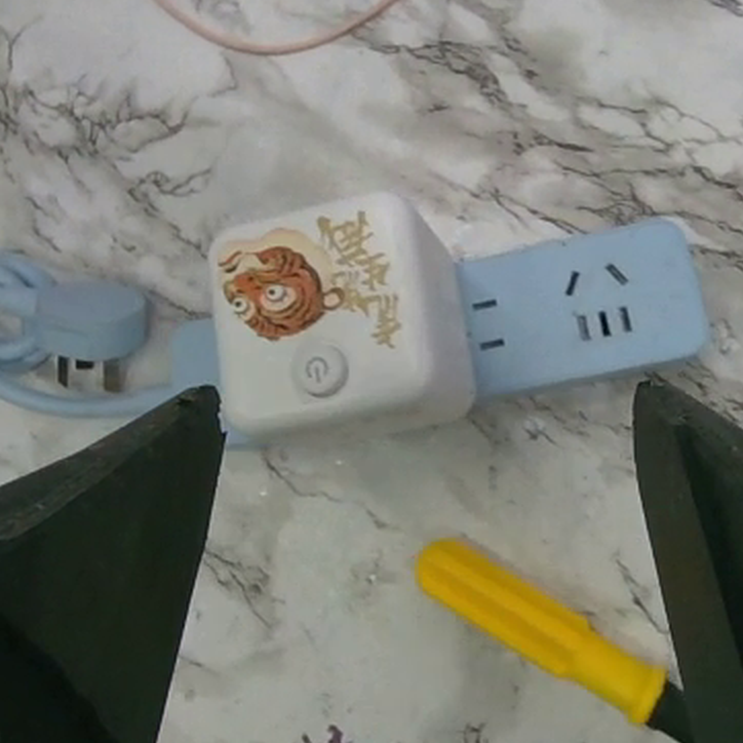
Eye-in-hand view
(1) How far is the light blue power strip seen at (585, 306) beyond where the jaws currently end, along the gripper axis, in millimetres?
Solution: roughly 76 millimetres
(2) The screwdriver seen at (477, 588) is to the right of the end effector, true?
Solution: yes
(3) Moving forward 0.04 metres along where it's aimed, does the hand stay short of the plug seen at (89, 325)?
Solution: yes
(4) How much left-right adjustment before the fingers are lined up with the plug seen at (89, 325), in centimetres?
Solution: left: 12.1 centimetres
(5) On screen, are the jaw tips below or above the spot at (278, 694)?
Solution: above
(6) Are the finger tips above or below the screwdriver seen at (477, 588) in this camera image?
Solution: above
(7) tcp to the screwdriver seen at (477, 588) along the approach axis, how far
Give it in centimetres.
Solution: roughly 1.1 centimetres
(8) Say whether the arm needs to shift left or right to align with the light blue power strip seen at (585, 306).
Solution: right
